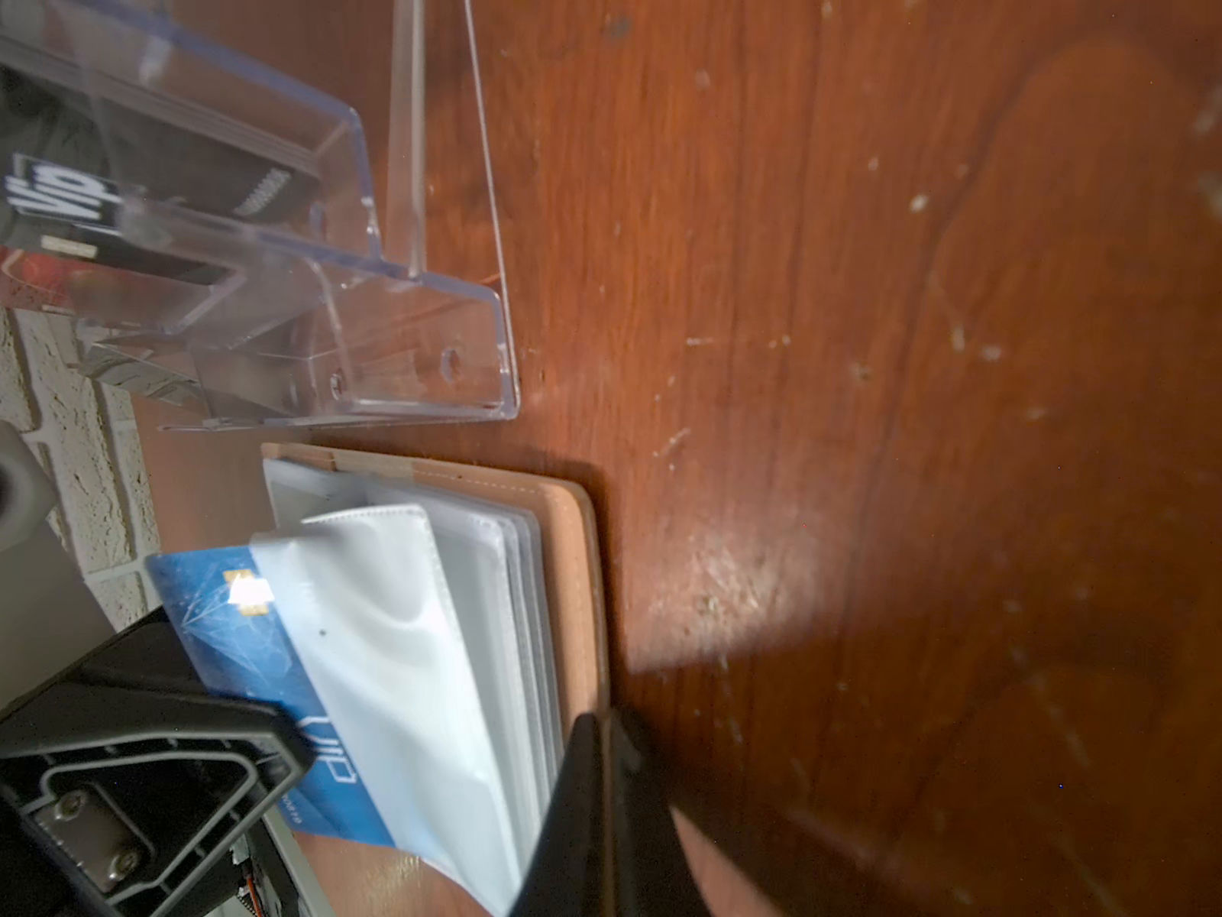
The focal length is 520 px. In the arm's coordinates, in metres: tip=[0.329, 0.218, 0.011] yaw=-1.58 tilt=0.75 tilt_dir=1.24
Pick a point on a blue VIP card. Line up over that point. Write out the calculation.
Blue VIP card: at (210, 587)
Spot straight below the gripper: (617, 724)
Gap right in the image ≈ -0.088 m
Gap up in the image ≈ 0.013 m
Image right, in the arm's axes = (cos(yaw), sin(yaw)) = (cos(-1.58), sin(-1.58)) = (-0.009, -1.000)
Image up, in the arm's axes = (-sin(yaw), cos(yaw)) = (1.000, -0.009)
Move = gap right × image right + gap up × image up = -0.088 × (-0.009, -1.000) + 0.013 × (1.000, -0.009) = (0.014, 0.088) m
New position = tip + move = (0.329, 0.218) + (0.014, 0.088) = (0.343, 0.306) m
Length of the move = √(0.014² + 0.088²) = 0.089 m
Lined up before moving (within 0.02 m)? 0.089 ≥ 0.02, so no
